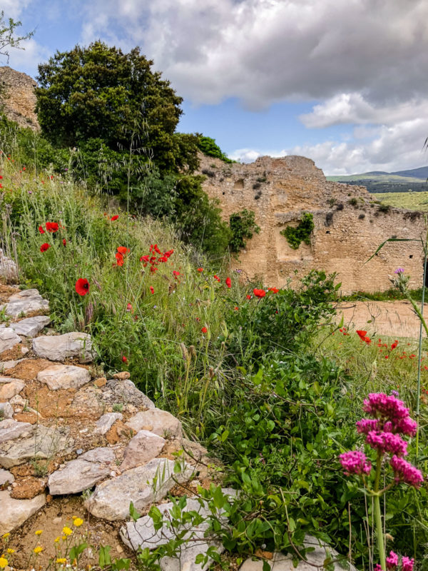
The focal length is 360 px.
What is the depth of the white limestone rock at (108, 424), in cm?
190.0
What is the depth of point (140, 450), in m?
1.709
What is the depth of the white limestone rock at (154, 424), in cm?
192.1
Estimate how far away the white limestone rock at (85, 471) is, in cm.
155.7
